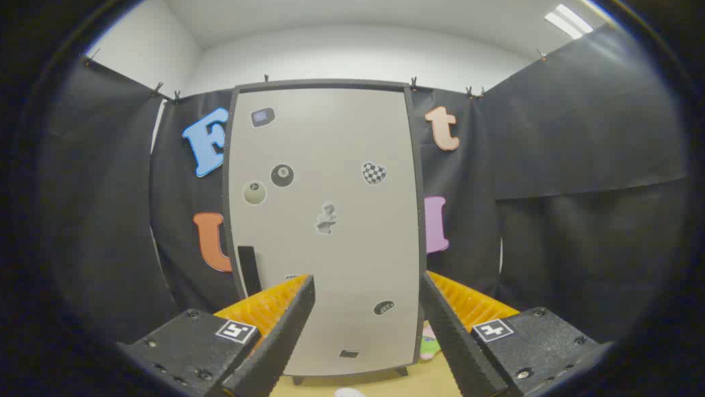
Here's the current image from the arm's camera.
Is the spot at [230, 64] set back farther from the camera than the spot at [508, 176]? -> Yep.
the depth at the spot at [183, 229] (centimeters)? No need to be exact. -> Approx. 84 cm.
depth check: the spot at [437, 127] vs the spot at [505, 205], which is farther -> The spot at [437, 127].
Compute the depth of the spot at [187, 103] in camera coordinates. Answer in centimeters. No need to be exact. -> Approx. 85 cm.
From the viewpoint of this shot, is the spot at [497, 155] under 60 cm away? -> Nope.
